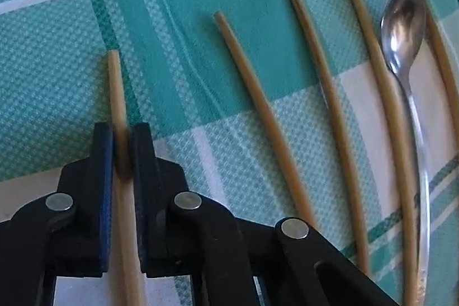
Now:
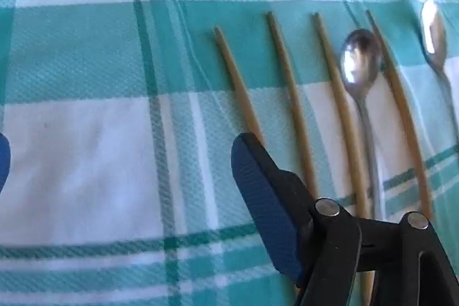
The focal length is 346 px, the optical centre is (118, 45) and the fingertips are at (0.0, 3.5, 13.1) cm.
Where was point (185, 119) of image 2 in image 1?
[194, 173]
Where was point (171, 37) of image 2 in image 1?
[153, 40]
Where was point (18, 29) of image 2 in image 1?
out of view
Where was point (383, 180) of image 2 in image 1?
[430, 180]
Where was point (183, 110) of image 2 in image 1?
[188, 160]
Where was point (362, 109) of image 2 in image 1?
[406, 91]
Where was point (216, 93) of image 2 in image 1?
[231, 120]
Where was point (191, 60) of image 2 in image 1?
[188, 74]
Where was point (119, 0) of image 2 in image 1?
out of view
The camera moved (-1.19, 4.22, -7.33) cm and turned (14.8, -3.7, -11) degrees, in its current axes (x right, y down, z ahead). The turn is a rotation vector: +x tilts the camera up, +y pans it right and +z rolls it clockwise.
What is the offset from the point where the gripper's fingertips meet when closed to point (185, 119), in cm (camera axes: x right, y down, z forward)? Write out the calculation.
Match in image 1: (194, 173)
Lens distortion: large, but it has little effect on this depth
Corrected for the turn = (194, 173) rotated by (-14.8, 3.7, 11) degrees = (191, 309)
Disparity in y = 309 − 119 = 190 px
Pixels from centre = 309 − 45 = 264 px
Depth = (focal length × move down − pixels from centre × move ahead) / disparity = (346 × 4.22 − 264 × (-7.33)) / 190 = (1460.12 − (-1935.12)) / 190 = 3395.24 / 190 = 17.9 cm
Right of the camera ≈ 3.6 cm
Down from the camera ≈ 3.9 cm
From the fingertips = (right, down, depth) − fingertips = (3.6, 3.9, 17.9) − (0.0, 3.5, 13.1) = (3.6, 0.4, 4.8) cm
Is that point where the fingertips would close? no
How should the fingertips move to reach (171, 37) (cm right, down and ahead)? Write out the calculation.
Match in image 1: (153, 40)
Lens distortion: small
Corrected for the turn = (153, 40) rotated by (-14.8, 3.7, 11) degrees = (169, 140)
Disparity in y = 140 − 37 = 103 px
Pixels from centre = 140 − 45 = 95 px
Depth = (focal length × move down − pixels from centre × move ahead) / disparity = (346 × 4.22 − 95 × (-7.33)) / 103 = (1460.12 − (-696.35)) / 103 = 2156.47 / 103 = 20.9 cm
Right of the camera = (x − centre x) × depth / focal length = (171 − 118) × 20.9 / 346 = 3.2 cm
Down from the camera = (y − centre y) × depth / focal length = (37 − 45) × 20.9 / 346 = -0.5 cm
From the fingertips = (right, down, depth) − fingertips = (3.2, -0.5, 20.9) − (0.0, 3.5, 13.1) = (3.2, -4.0, 7.8) cm
Is that point where the fingertips would close? no
